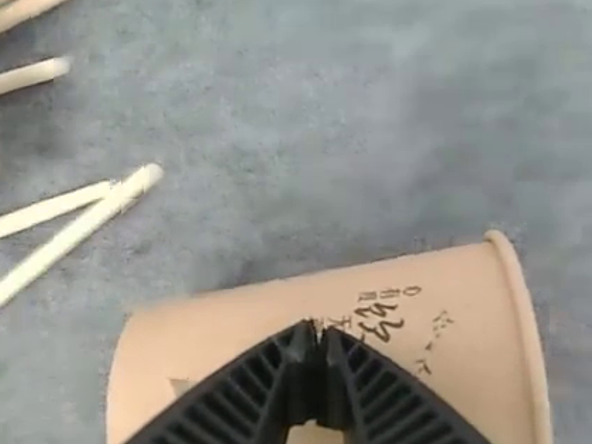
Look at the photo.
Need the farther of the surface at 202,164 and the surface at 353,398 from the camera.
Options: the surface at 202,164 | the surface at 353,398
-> the surface at 202,164
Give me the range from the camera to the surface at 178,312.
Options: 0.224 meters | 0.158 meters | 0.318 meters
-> 0.158 meters
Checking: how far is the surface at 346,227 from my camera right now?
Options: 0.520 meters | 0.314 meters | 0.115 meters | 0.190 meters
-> 0.190 meters
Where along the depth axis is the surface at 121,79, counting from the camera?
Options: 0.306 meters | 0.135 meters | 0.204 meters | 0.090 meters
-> 0.204 meters
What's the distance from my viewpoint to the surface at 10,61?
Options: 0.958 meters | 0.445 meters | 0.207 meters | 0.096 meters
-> 0.207 meters
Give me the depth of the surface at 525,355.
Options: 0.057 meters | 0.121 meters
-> 0.121 meters
